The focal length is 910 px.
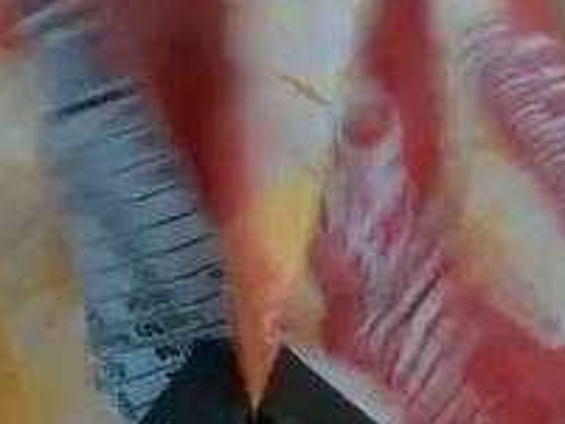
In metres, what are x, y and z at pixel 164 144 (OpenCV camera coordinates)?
(-0.015, -0.008, 0.109)

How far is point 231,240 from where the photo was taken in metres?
0.105

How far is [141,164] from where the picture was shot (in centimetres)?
11.0

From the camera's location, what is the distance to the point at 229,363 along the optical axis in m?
0.097

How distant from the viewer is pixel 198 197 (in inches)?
4.23

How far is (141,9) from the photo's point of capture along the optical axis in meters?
0.112

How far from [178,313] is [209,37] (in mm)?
33

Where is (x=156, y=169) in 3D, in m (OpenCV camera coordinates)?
(-0.016, -0.005, 0.109)

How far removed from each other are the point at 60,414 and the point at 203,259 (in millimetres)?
88

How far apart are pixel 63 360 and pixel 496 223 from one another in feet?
0.364

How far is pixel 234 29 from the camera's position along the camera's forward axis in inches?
4.37

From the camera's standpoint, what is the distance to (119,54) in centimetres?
11.2

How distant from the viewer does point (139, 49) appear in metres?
0.111

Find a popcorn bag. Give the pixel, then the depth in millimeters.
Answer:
[186,82], 110 millimeters
